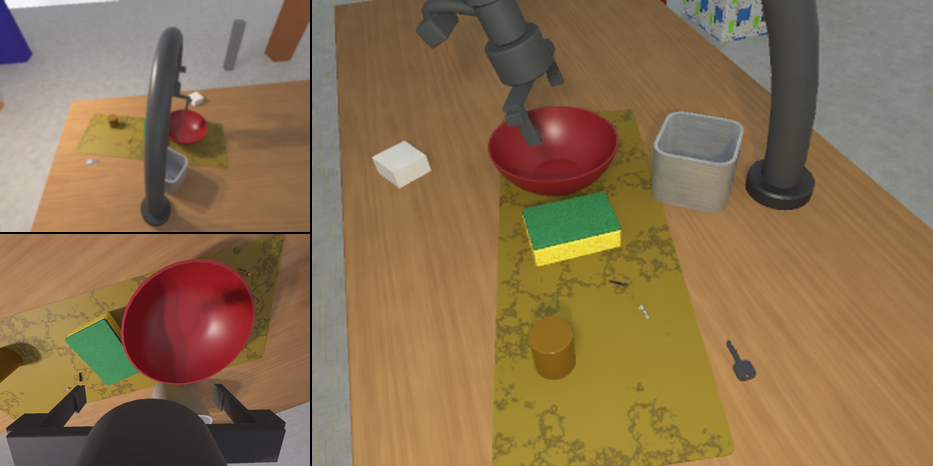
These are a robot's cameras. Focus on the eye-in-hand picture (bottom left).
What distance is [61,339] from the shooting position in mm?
238

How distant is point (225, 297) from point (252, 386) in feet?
0.853

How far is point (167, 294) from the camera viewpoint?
0.207 metres

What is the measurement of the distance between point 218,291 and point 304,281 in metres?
0.156

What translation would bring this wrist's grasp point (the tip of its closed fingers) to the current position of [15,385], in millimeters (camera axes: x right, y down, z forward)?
(-269, 33, 157)

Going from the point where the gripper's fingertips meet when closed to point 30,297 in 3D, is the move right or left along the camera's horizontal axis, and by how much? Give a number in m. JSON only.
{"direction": "left", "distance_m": 0.173}

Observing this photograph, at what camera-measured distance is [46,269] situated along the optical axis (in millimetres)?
187

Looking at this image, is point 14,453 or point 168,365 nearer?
point 14,453

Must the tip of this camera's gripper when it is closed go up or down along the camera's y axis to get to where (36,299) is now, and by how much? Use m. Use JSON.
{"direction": "up", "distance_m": 0.109}

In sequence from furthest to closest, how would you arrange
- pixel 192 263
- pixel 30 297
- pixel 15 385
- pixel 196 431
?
pixel 15 385 > pixel 30 297 > pixel 192 263 > pixel 196 431

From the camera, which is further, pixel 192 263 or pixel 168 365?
pixel 168 365

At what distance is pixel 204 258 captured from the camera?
0.639 feet

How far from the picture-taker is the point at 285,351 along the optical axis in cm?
29.7

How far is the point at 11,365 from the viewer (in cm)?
22.8

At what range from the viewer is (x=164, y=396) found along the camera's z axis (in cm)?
27.2

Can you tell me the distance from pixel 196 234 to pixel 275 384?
0.376 m

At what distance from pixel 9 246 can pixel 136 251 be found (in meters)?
0.151

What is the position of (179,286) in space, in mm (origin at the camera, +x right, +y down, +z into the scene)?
(34, -89, 198)

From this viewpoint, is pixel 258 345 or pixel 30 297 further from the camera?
pixel 258 345

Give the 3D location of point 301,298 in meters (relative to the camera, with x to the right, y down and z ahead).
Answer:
(0.245, -0.087, 0.238)

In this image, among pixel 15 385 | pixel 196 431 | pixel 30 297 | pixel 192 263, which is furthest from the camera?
pixel 15 385

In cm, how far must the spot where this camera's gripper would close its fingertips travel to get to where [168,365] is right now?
12.8

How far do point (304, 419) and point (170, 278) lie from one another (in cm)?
240.3

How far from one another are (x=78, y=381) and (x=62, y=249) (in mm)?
221

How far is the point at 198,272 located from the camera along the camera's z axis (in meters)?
0.171

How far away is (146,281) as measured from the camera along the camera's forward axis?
0.149 metres

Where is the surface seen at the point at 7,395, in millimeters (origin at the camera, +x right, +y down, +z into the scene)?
(-301, 94, 291)
